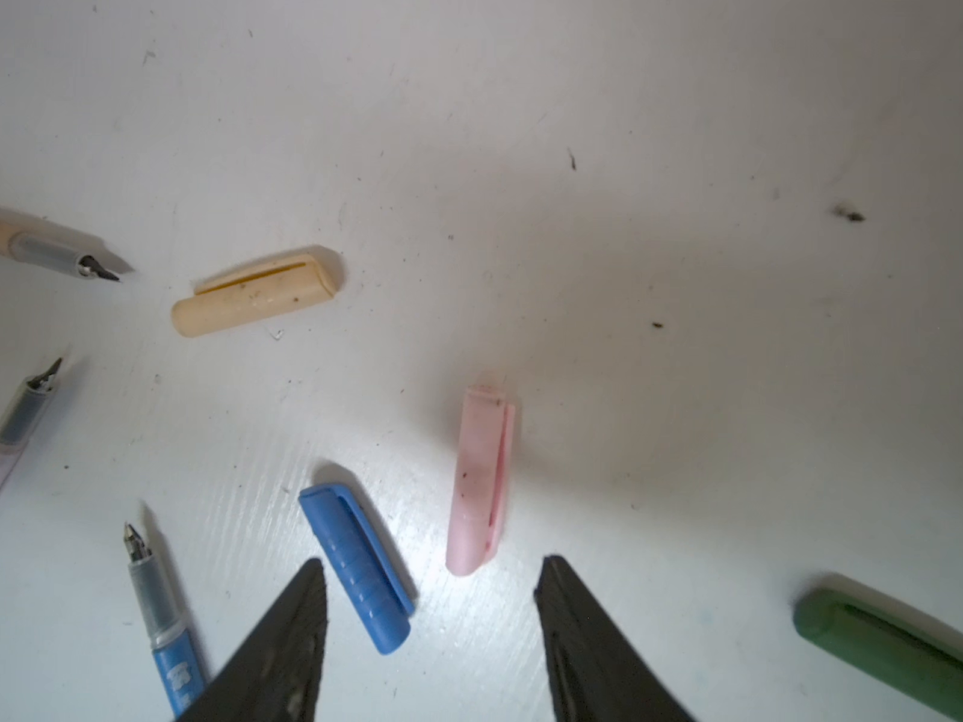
### Seen from the camera, in which direction would pushing the green cap at 892,651 sideways first bring it nearer to the pink cap at 479,481: right or left?
left

### To centre the green cap at 892,651 by extending the frame, which side should I extend, left or right?
right

